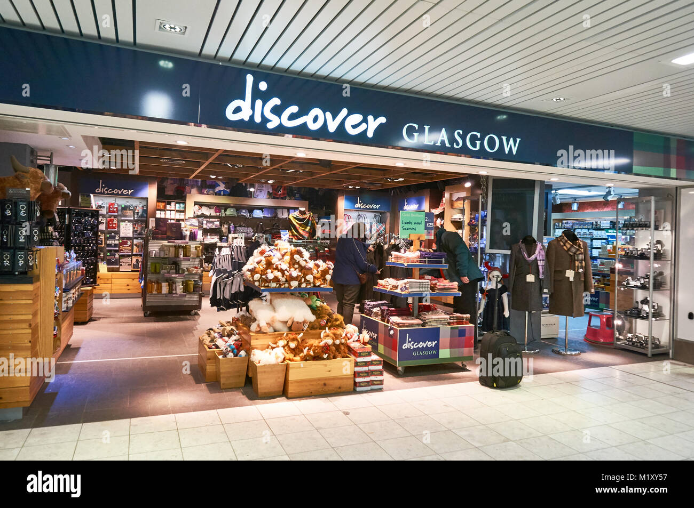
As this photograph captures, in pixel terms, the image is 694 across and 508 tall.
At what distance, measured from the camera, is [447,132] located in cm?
518

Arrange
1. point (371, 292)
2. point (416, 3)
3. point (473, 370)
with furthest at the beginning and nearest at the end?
point (371, 292), point (473, 370), point (416, 3)

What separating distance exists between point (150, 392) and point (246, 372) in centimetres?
100

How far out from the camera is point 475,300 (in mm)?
6844

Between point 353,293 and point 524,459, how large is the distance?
13.1ft

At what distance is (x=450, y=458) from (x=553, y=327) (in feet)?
18.2

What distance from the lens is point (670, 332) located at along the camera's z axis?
7.14 m

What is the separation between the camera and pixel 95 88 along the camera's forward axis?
12.4ft

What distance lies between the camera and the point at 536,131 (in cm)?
568

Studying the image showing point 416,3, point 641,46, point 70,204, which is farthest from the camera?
point 70,204

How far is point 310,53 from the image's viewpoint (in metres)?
3.99

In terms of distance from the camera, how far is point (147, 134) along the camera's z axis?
14.9ft

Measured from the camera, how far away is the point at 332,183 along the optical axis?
11805 millimetres

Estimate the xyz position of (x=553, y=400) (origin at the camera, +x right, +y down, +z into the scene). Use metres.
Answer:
(2.22, 1.57, 4.99)

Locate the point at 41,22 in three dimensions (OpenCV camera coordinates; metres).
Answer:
(-2.30, -1.75, 3.49)

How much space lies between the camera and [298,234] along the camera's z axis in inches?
506

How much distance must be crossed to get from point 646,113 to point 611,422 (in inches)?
143

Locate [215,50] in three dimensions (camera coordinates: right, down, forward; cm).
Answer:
(-112, -174, 395)

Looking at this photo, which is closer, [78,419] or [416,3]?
[416,3]

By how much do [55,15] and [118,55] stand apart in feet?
1.78

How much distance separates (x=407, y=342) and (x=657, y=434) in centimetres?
263

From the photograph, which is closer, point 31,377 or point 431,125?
point 31,377
